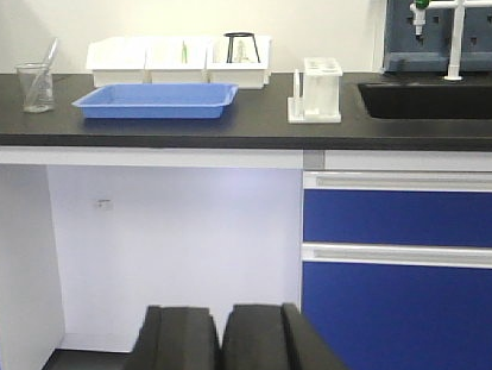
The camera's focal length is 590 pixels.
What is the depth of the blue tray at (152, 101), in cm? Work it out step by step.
Real span ≈ 33.0 cm
Opposite edges: (77, 101), (232, 101)
Apparent span = 232 - 77 = 155 px
Depth = focal length × real span / apparent span = 590 × 33.0 / 155 = 125.6 cm
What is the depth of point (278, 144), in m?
1.055
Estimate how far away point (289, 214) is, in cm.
149.9
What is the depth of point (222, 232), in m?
1.541
